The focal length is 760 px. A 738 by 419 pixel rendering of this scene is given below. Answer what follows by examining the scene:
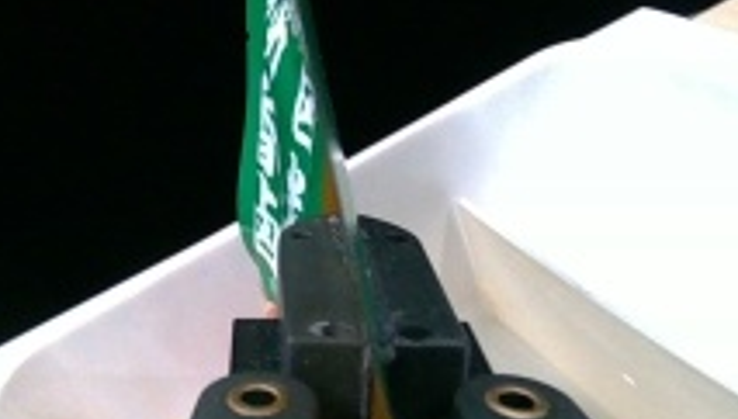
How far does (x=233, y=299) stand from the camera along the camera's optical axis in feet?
0.790

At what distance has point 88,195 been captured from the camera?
36.71 inches

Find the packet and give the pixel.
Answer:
(285,98)

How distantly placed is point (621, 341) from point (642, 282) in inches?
3.24

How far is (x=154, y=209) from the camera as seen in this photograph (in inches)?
38.58

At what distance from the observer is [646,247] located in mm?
297

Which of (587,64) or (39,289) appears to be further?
(39,289)

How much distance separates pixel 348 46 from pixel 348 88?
62 mm

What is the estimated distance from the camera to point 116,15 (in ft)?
2.715

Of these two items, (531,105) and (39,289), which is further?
(39,289)

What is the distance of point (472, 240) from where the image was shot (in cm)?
27.1

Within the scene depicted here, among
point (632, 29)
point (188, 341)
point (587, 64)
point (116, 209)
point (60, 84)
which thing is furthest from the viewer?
point (116, 209)

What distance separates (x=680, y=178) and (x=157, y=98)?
0.737 meters

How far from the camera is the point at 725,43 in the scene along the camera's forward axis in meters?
0.423

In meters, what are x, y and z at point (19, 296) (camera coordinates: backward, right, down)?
(-0.975, -0.479, 0.119)

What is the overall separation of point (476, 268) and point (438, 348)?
0.683 ft

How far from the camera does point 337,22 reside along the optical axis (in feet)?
3.329

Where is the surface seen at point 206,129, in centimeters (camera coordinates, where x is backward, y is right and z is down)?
(-94.6, -20.9, -10.2)
